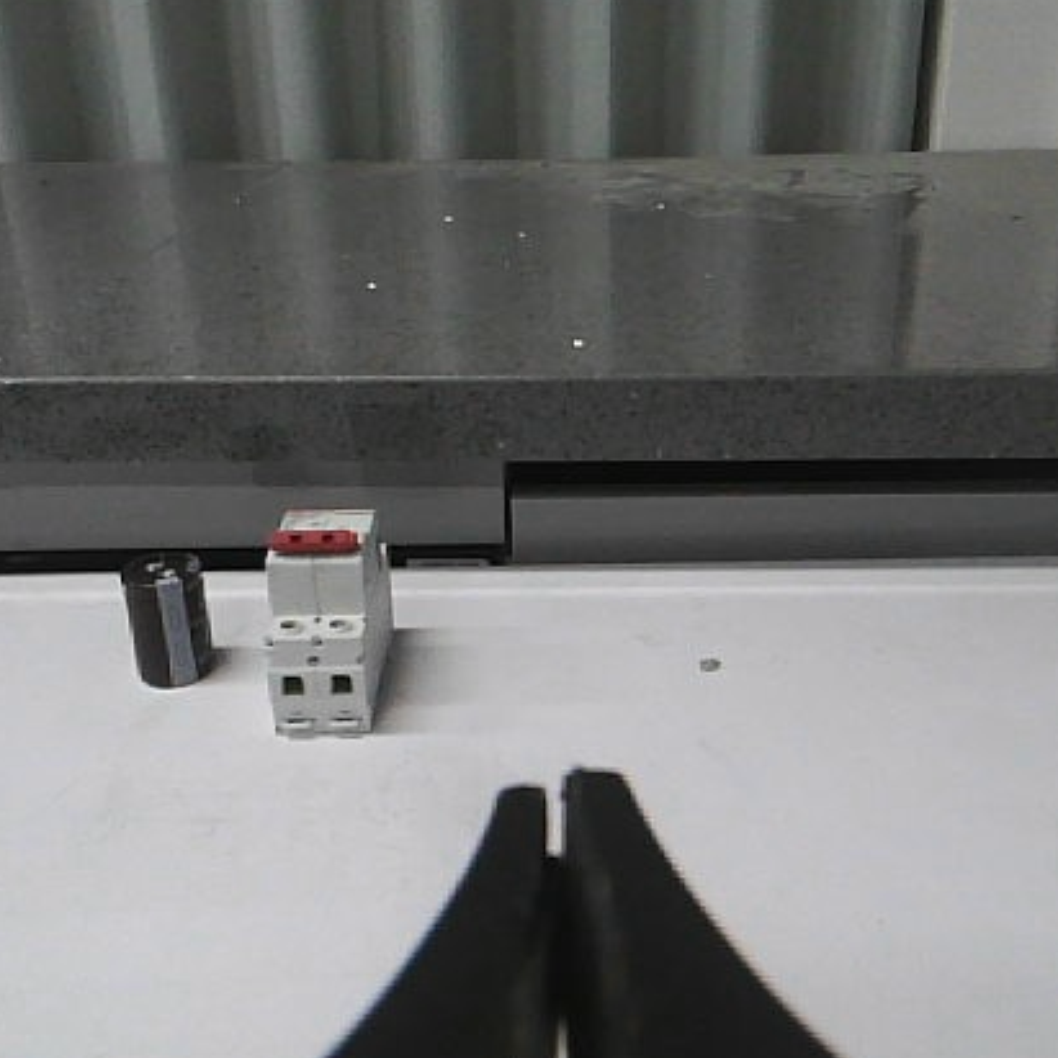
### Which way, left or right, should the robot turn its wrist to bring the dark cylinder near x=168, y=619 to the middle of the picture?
left

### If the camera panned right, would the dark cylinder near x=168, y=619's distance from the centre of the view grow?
yes

